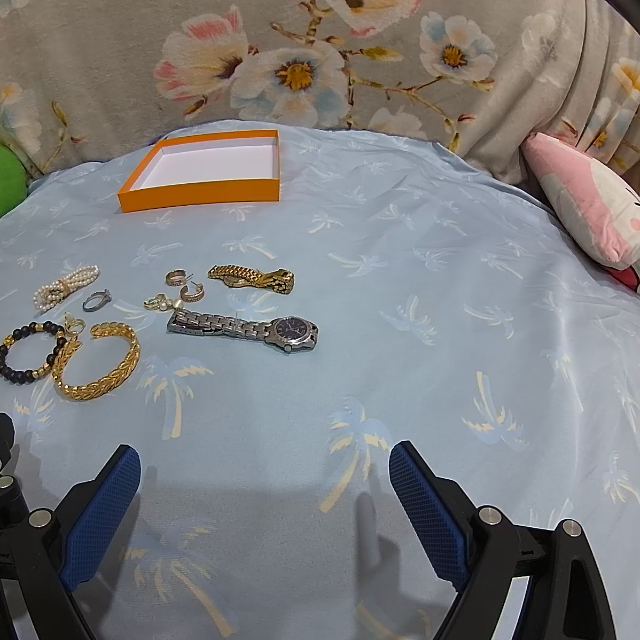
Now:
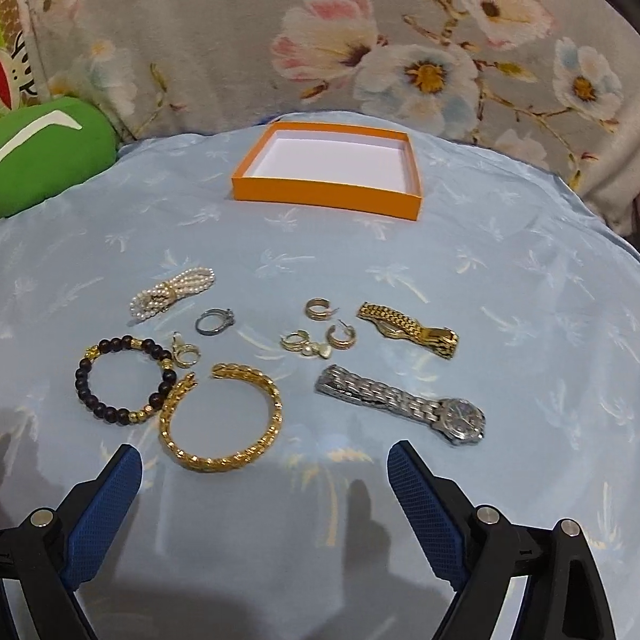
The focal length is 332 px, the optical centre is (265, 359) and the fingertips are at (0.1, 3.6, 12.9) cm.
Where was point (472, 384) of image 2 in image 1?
[311, 309]
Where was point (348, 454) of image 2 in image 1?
[191, 370]
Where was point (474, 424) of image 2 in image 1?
[305, 333]
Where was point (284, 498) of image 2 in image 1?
[141, 408]
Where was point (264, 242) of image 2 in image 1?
[142, 240]
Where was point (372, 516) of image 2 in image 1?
[211, 412]
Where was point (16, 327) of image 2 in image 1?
out of view
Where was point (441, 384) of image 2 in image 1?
[277, 312]
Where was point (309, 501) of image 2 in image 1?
[159, 407]
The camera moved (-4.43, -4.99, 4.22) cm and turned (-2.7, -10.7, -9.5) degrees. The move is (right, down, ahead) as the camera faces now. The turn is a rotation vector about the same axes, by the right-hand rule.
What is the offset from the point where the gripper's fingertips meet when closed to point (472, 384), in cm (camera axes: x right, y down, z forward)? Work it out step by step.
Match in image 1: (311, 309)
Lens distortion: too large to triangulate
Depth by eye ≈ 16.4 cm
Right of the camera ≈ 11.9 cm
Down from the camera ≈ 1.4 cm
Offset = (right, down, depth) - fingertips = (11.9, 1.4, 16.4) - (0.1, 3.6, 12.9) = (11.8, -2.2, 3.5) cm
Between the fingers? no
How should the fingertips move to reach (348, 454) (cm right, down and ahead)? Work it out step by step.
Match in image 1: (191, 370)
Lens distortion: small
Without the rotation = (191, 370) rotated by (2.7, 10.7, 9.5) degrees = (254, 347)
Disparity in y = 347 - 454 = -107 px
Pixels from centre = 347 - 359 = -12 px
Depth = (focal length · move down - pixels from centre · move ahead) / disparity = (332 · (-4.99) - (-12) · 4.22) / (-107) = (-1656.68 - (-50.64)) / (-107) = -1606.04 / (-107) = 15.0 cm
Right of the camera ≈ 3.9 cm
Down from the camera ≈ 4.5 cm
Offset = (right, down, depth) - fingertips = (3.9, 4.5, 15.0) - (0.1, 3.6, 12.9) = (3.8, 0.9, 2.1) cm
Between the fingers? no
